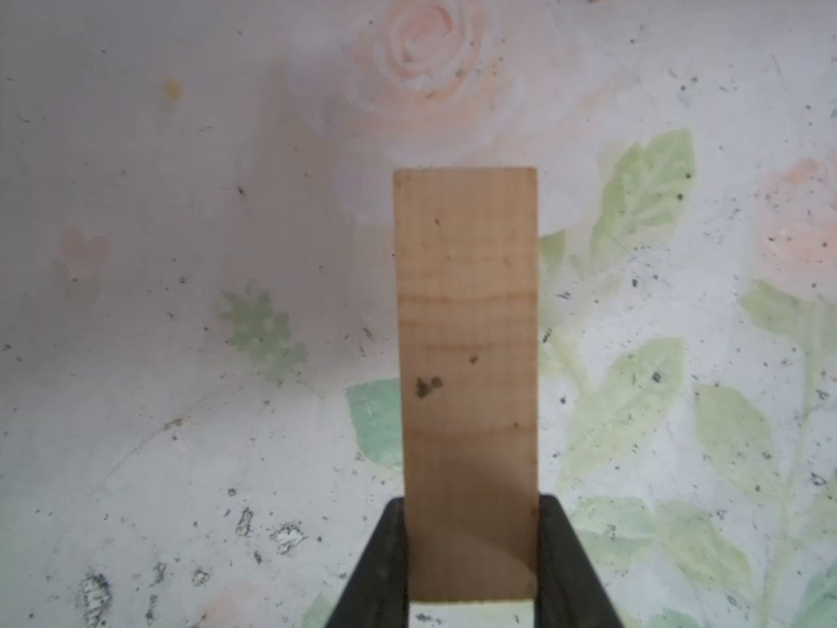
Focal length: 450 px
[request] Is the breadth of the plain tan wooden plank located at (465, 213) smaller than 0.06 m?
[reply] yes
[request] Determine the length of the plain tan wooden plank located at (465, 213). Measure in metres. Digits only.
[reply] 0.072
